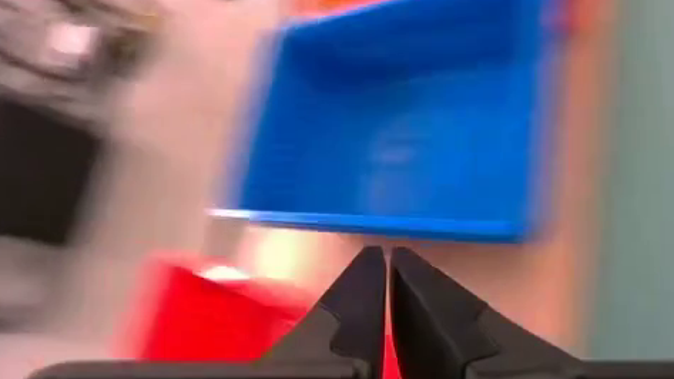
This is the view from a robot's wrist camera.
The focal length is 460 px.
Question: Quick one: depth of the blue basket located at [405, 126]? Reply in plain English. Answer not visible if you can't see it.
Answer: That's 29.9 centimetres.

